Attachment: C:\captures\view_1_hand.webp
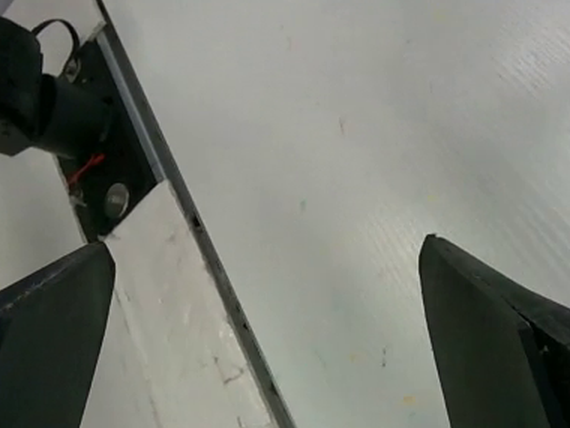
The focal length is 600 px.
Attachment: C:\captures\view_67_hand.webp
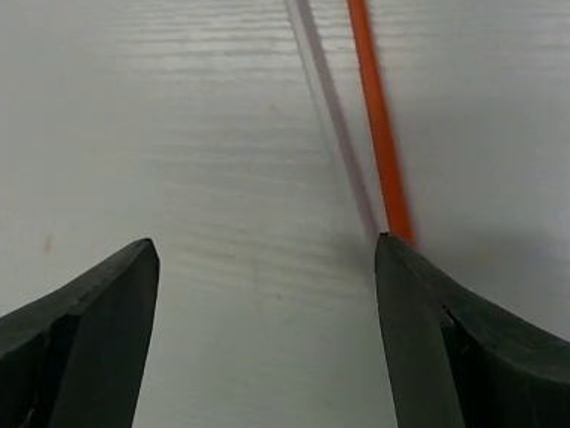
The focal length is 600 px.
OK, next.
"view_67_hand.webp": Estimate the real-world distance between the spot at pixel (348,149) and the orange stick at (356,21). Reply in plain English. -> Roughly 4.1 cm.
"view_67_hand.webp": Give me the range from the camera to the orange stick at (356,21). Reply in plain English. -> Roughly 18.4 cm.
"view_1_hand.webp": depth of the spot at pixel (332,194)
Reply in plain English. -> I'd say 36.1 cm.
